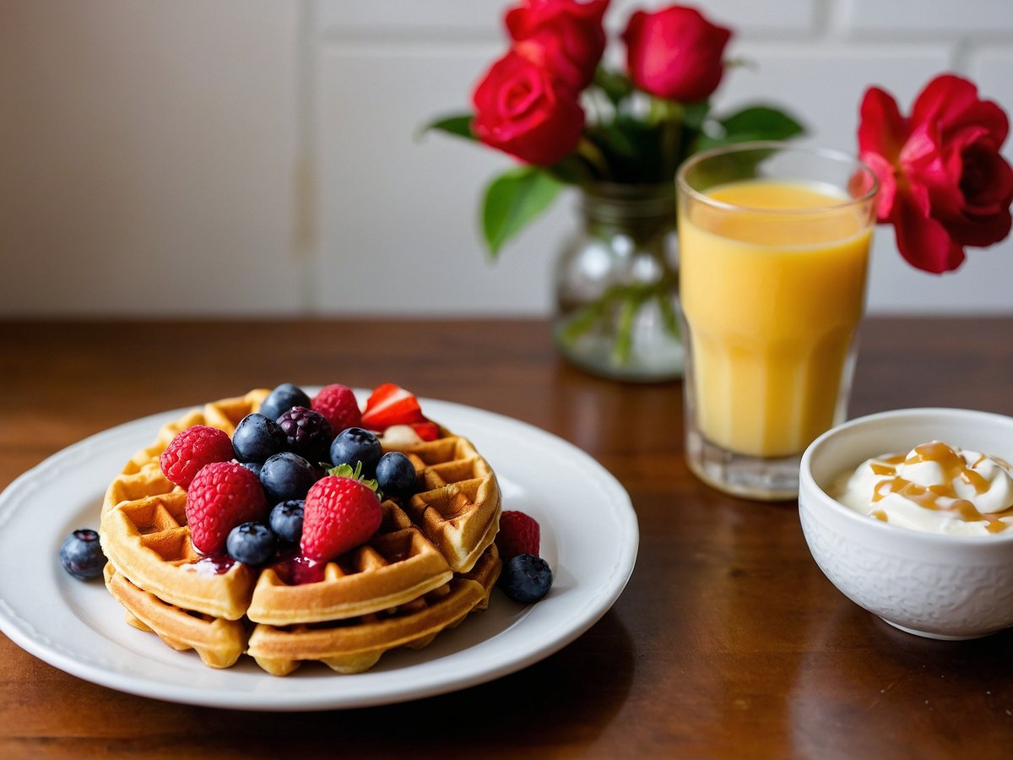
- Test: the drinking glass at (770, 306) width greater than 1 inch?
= yes
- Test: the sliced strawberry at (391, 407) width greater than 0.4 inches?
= yes
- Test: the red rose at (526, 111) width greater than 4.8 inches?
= no
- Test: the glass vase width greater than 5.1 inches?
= no
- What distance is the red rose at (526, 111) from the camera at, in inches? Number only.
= 30.7
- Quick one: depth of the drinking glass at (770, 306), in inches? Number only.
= 28.7
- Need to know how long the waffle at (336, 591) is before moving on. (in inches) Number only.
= 5.3
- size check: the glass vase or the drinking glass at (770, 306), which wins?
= drinking glass
